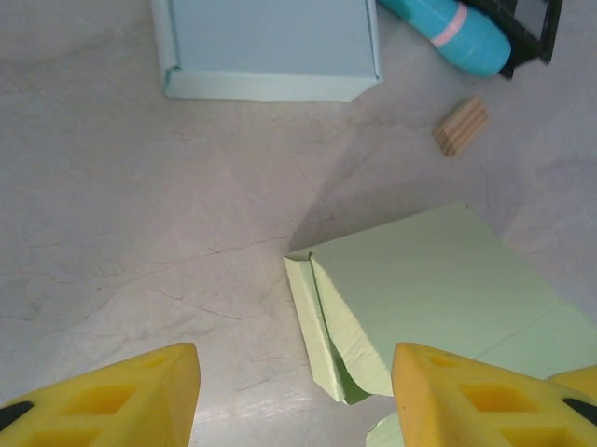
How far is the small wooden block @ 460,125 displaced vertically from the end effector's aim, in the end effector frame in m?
0.007m up
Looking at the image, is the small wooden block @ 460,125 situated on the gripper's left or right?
right
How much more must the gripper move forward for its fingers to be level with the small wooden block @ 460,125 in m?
0.278m
